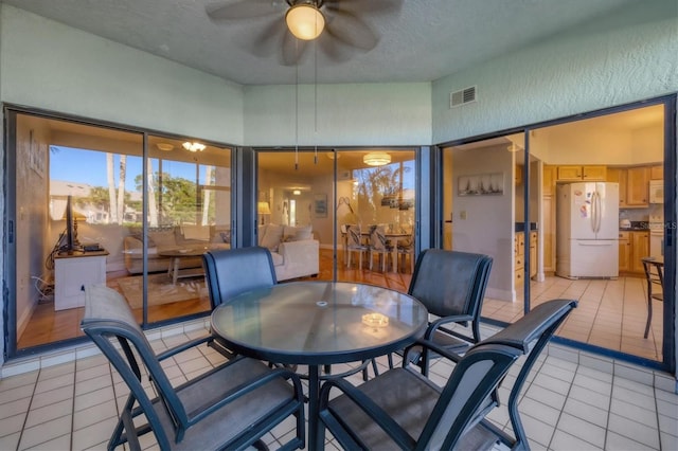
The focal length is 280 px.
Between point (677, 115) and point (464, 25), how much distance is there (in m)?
1.66

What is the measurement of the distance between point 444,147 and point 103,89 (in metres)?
3.54

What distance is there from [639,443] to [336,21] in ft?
11.2

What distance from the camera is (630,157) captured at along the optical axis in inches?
161

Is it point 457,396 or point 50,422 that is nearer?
point 457,396

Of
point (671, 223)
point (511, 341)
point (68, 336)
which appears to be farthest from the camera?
point (68, 336)

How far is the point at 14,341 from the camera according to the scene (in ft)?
7.38

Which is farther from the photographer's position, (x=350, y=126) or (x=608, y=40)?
(x=350, y=126)

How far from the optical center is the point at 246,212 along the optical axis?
11.7 ft

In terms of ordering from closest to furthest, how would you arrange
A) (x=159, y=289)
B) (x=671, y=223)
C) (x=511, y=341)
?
(x=511, y=341) < (x=671, y=223) < (x=159, y=289)

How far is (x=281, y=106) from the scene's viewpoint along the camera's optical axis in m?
3.54

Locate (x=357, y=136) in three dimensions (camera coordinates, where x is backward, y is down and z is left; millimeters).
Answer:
(-3482, -1094, -227)

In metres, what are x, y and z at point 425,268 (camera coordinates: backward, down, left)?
(-2.16, 0.32, -0.65)

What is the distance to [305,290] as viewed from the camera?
6.59 feet

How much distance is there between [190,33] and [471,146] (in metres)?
3.37

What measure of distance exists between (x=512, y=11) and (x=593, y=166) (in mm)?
4138

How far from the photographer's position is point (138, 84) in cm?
279

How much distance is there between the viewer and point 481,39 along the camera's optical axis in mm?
2607

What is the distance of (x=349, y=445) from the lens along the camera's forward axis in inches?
41.0

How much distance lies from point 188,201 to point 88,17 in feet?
8.99

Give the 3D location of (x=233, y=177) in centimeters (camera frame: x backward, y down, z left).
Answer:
(-350, -59, 130)

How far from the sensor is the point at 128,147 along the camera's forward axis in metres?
4.21

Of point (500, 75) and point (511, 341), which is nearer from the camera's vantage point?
point (511, 341)
